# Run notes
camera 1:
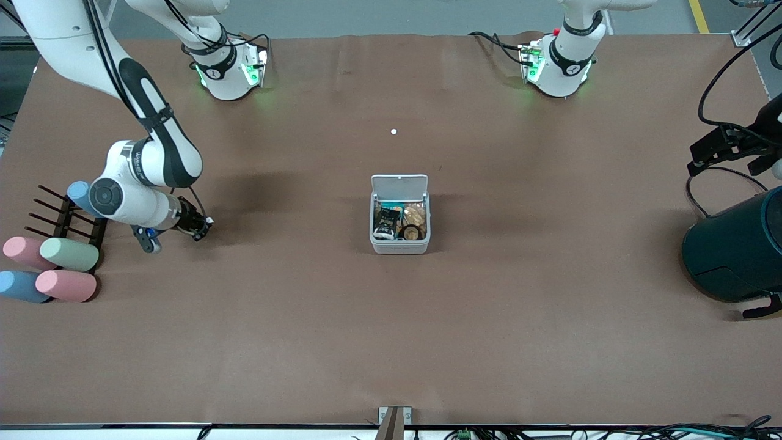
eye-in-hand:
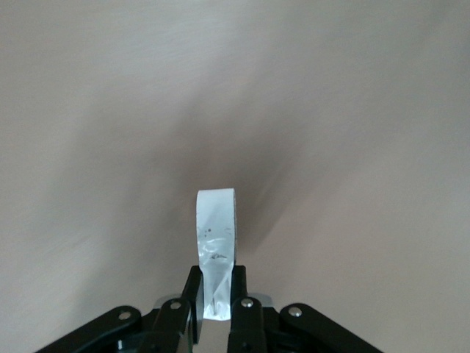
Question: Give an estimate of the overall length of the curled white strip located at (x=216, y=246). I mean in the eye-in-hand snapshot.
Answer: around 67 mm

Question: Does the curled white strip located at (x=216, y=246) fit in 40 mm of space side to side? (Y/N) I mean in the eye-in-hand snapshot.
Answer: Y

